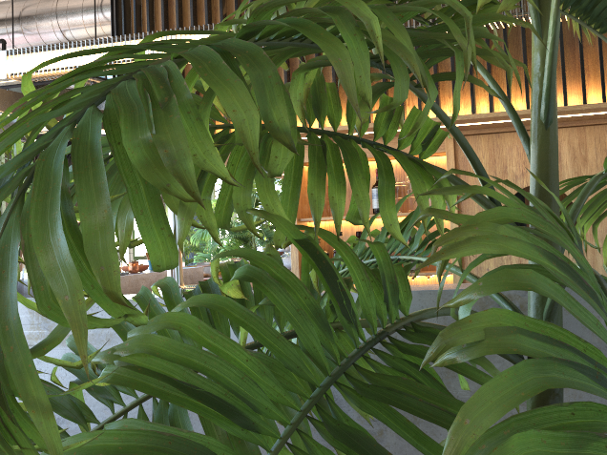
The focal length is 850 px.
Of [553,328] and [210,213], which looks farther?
[210,213]

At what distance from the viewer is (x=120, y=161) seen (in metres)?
0.97

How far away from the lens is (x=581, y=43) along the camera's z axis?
443 cm

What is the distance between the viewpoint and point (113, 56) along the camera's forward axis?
3.93ft

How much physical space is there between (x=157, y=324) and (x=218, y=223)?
16.5 inches

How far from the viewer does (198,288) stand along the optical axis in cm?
203

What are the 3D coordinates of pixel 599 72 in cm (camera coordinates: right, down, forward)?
(161, -84, 446)

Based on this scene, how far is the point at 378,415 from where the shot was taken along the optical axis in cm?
143

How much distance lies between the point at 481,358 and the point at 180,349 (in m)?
0.58

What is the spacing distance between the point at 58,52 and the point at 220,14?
1.18m

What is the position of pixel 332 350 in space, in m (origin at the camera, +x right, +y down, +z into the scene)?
(0.05, 0.21, 1.48)

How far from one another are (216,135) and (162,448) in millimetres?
723

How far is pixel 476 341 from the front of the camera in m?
0.94

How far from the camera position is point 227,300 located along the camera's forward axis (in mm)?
1478

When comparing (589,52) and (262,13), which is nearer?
(262,13)

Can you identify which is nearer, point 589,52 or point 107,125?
point 107,125

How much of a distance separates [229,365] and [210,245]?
13.5 meters

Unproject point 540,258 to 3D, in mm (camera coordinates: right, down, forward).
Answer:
(291, 38, 1026)

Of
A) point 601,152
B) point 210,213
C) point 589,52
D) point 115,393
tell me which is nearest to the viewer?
point 210,213

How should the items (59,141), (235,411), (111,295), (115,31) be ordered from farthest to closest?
(115,31), (235,411), (59,141), (111,295)

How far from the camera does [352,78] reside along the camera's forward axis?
1011 millimetres

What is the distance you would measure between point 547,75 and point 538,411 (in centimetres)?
120

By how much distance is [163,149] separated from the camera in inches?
34.6
